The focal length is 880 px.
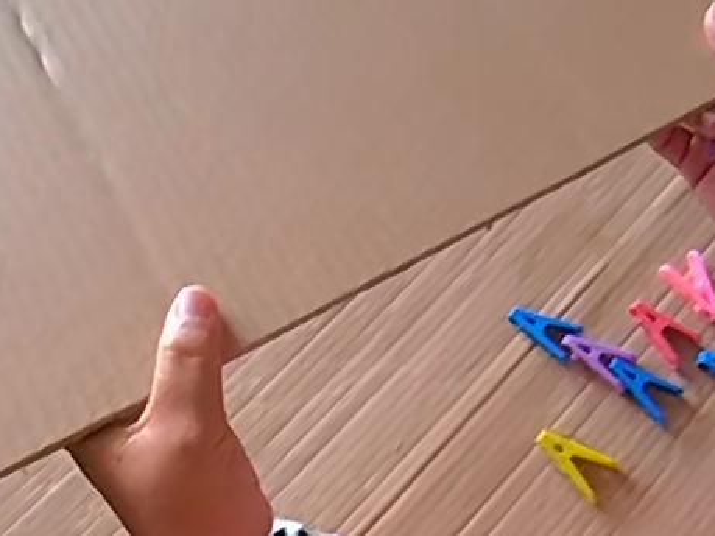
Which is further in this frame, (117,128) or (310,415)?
(310,415)

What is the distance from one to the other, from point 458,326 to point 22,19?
1.217 feet

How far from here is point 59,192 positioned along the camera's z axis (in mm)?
364

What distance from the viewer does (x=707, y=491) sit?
0.59m

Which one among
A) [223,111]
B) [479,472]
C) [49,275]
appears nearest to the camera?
[49,275]

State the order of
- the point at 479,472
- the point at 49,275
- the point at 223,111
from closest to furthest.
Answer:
the point at 49,275 < the point at 223,111 < the point at 479,472

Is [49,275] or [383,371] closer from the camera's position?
[49,275]

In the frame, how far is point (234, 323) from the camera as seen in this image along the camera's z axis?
0.35 m

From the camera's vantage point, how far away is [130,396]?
0.34 metres

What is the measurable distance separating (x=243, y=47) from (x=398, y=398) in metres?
0.31

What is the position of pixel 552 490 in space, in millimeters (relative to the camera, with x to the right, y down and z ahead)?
(134, 152, 600)

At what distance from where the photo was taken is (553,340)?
62.1cm

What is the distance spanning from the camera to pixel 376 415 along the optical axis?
2.048 ft

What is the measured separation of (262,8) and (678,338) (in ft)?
1.29

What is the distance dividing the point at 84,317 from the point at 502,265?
0.38 m

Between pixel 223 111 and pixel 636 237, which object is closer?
pixel 223 111

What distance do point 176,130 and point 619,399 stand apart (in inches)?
15.06

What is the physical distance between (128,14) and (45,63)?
0.04 metres

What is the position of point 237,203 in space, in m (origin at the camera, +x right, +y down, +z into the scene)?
(-0.050, -0.027, 0.373)

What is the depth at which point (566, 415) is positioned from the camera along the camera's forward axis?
61.8 centimetres

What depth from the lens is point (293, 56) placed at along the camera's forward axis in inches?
15.73

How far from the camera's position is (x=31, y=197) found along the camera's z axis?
14.21 inches

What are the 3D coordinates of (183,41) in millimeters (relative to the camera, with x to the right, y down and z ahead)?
(-78, -102, 399)
